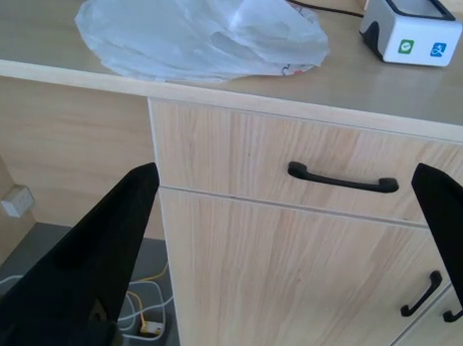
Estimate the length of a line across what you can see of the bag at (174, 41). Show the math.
True size ≈ 26.4 cm
Opposite edges: (84, 41), (326, 41)
Size in pixels = 326 − 84 = 242 px
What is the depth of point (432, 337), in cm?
63.6
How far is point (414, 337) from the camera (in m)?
0.652
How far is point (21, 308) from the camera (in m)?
0.068
